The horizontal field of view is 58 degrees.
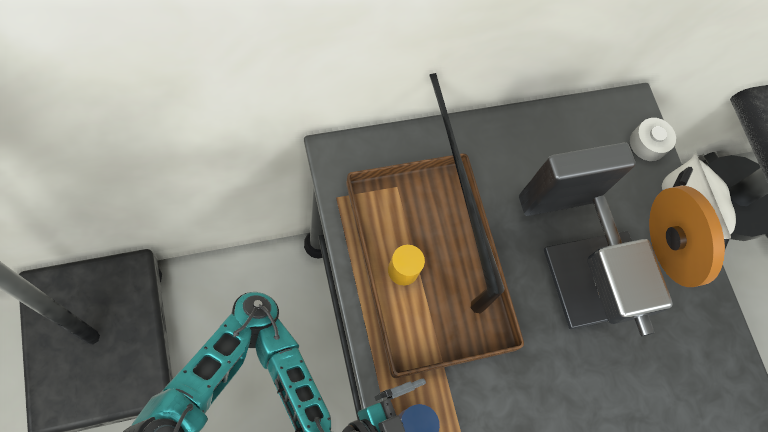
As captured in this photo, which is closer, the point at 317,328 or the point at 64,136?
the point at 64,136

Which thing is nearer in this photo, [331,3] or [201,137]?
[331,3]

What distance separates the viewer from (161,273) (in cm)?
226.7

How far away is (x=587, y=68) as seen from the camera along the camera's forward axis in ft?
5.617

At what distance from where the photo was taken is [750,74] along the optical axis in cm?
199.0

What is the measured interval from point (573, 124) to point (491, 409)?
76.3 centimetres

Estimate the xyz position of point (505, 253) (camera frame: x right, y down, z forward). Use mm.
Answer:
(289, 89, 1641)

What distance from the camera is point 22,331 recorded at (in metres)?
2.026

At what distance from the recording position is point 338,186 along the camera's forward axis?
1.650 meters

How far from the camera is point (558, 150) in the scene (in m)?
1.757

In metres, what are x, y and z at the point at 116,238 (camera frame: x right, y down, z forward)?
(-0.789, 0.066, 2.032)

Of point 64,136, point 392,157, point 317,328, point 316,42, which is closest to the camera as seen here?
point 316,42

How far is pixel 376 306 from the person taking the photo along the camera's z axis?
152.7 centimetres

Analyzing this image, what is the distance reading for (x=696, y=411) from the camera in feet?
5.119

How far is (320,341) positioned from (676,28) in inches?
54.91

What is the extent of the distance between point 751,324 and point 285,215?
5.566 ft

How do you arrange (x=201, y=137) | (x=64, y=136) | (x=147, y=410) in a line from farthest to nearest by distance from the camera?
(x=201, y=137) > (x=64, y=136) > (x=147, y=410)

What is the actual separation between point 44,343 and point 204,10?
1308 mm

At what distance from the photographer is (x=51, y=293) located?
2070mm

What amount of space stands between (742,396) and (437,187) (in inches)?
33.55

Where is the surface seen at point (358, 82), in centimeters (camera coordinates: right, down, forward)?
(-5.6, -29.4, 151.6)

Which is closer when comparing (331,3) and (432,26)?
(331,3)

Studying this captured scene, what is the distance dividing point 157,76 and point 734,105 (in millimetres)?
1709
